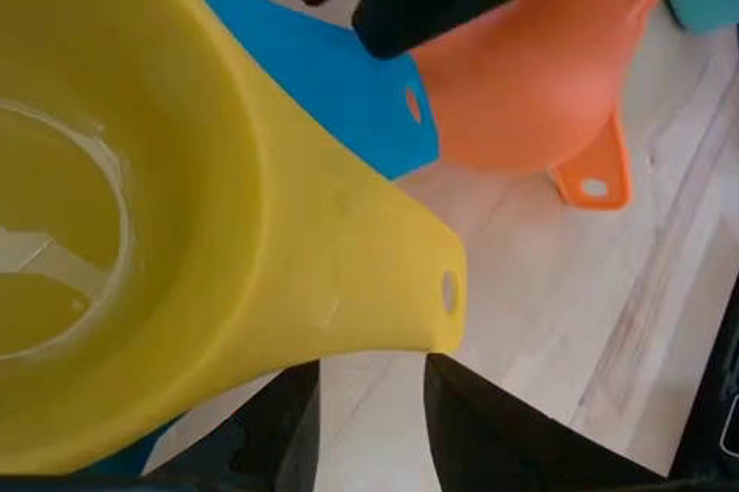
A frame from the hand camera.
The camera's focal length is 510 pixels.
Which piece, left or right, would the handle at pixel (594,175) land in if the picture were sliced top to bottom at a point between the yellow cup at pixel (111,239) and the handle at pixel (594,175)?
Answer: right
Which way does the yellow cup at pixel (111,239) slide in the picture if it's pulled away from the handle at pixel (594,175), left or right?
Answer: left
Is it correct to say that the yellow cup at pixel (111,239) sits farther from the camera than the handle at pixel (594,175)?
Answer: no
